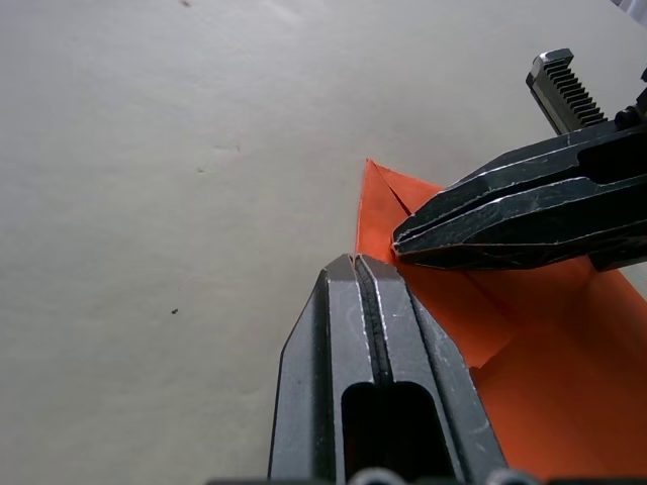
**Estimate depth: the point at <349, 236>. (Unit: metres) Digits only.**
0.115

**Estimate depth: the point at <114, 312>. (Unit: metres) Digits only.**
0.081

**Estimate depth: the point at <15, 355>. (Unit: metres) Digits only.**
0.070

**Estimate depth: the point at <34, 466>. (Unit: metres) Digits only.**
0.063

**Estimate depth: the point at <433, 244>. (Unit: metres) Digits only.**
0.107

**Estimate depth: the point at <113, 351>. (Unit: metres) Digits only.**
0.077

